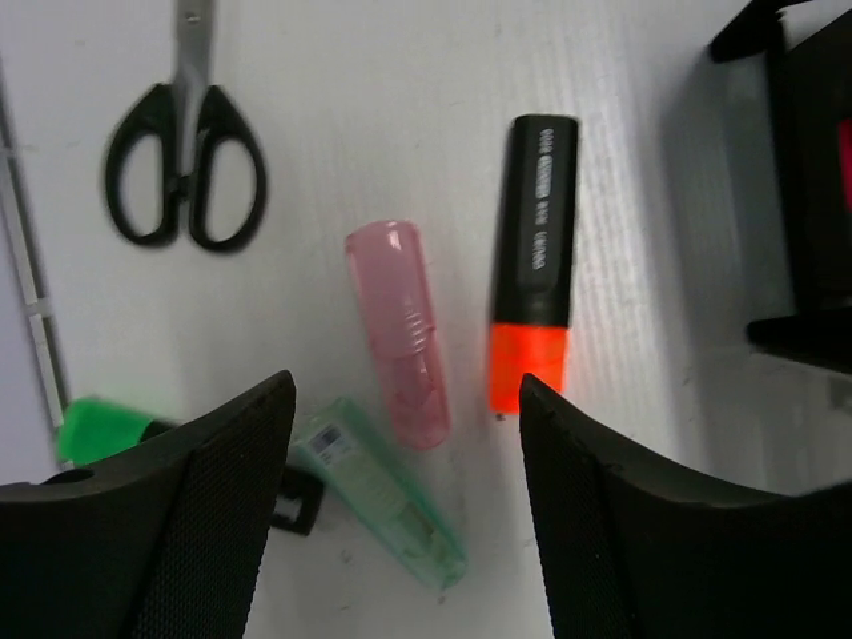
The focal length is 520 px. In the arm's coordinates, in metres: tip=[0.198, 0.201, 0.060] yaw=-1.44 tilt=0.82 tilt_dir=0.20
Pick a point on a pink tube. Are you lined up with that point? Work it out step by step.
Pink tube: at (401, 334)
Where the gripper would land if lowered straight down: (417, 364)
Error right in the image ≈ -0.006 m
Error up in the image ≈ 0.011 m
Image right, in the arm's axes = (cos(yaw), sin(yaw)) = (cos(-1.44), sin(-1.44)) = (0.130, -0.991)
Image up, in the arm's axes = (-sin(yaw), cos(yaw)) = (0.991, 0.130)
Move = error right × image right + error up × image up = -0.006 × (0.130, -0.991) + 0.011 × (0.991, 0.130) = (0.010, 0.007) m
Goal = tip + move = (0.198, 0.201) + (0.010, 0.007) = (0.208, 0.208) m
Length of the move = √(0.010² + 0.007²) = 0.012 m
Lined up (within 0.02 m)? 0.012 < 0.02, so yes
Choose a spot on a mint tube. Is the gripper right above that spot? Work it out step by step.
Mint tube: at (380, 494)
Where the gripper would land if lowered straight down: (417, 364)
Error right in the image ≈ -0.013 m
Error up in the image ≈ -0.049 m
Image right, in the arm's axes = (cos(yaw), sin(yaw)) = (cos(-1.44), sin(-1.44)) = (0.130, -0.991)
Image up, in the arm's axes = (-sin(yaw), cos(yaw)) = (0.991, 0.130)
Move = error right × image right + error up × image up = -0.013 × (0.130, -0.991) + (-0.049) × (0.991, 0.130) = (-0.050, 0.007) m
Goal = tip + move = (0.198, 0.201) + (-0.050, 0.007) = (0.148, 0.208) m
Length of the move = √((-0.050)² + 0.007²) = 0.050 m
Lined up (within 0.02 m)? 0.050 ≥ 0.02, so no
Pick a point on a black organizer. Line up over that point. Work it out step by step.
Black organizer: at (812, 200)
Where the gripper would land if lowered straight down: (417, 364)
Error right in the image ≈ 0.124 m
Error up in the image ≈ 0.056 m
Image right, in the arm's axes = (cos(yaw), sin(yaw)) = (cos(-1.44), sin(-1.44)) = (0.130, -0.991)
Image up, in the arm's axes = (-sin(yaw), cos(yaw)) = (0.991, 0.130)
Move = error right × image right + error up × image up = 0.124 × (0.130, -0.991) + 0.056 × (0.991, 0.130) = (0.072, -0.116) m
Goal = tip + move = (0.198, 0.201) + (0.072, -0.116) = (0.270, 0.085) m
Length of the move = √(0.072² + (-0.116)²) = 0.137 m
Lined up already (within 0.02 m)? 0.137 ≥ 0.02, so no
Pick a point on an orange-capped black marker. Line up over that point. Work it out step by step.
Orange-capped black marker: at (535, 254)
Where the gripper would land if lowered straight down: (417, 364)
Error right in the image ≈ 0.042 m
Error up in the image ≈ 0.040 m
Image right, in the arm's axes = (cos(yaw), sin(yaw)) = (cos(-1.44), sin(-1.44)) = (0.130, -0.991)
Image up, in the arm's axes = (-sin(yaw), cos(yaw)) = (0.991, 0.130)
Move = error right × image right + error up × image up = 0.042 × (0.130, -0.991) + 0.040 × (0.991, 0.130) = (0.045, -0.036) m
Goal = tip + move = (0.198, 0.201) + (0.045, -0.036) = (0.243, 0.165) m
Length of the move = √(0.045² + (-0.036)²) = 0.058 m
Lined up already (within 0.02 m)? 0.058 ≥ 0.02, so no
